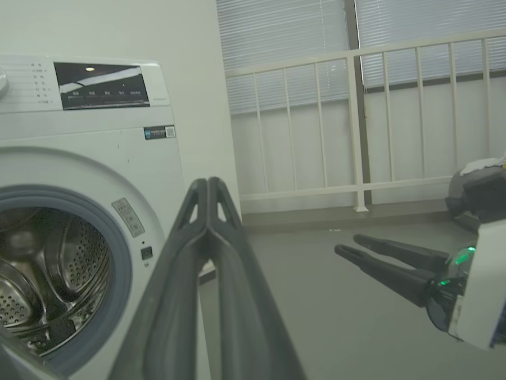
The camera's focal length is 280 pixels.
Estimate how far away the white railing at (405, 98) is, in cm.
178.7
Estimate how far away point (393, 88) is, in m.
1.740
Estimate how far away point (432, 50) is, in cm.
163.4
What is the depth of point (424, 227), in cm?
156.9
